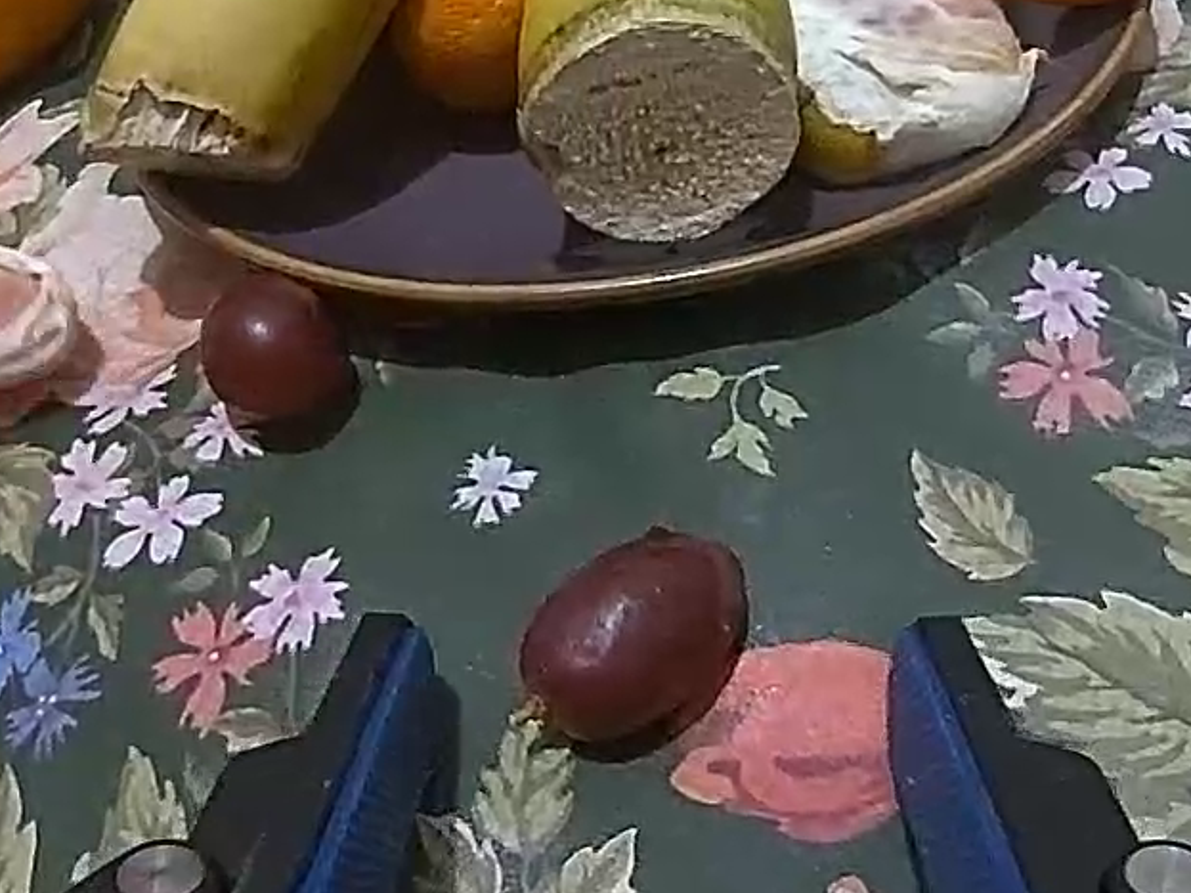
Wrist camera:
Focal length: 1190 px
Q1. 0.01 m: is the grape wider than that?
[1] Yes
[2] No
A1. 1

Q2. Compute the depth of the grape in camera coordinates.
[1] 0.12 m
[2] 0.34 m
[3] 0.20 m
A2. 1

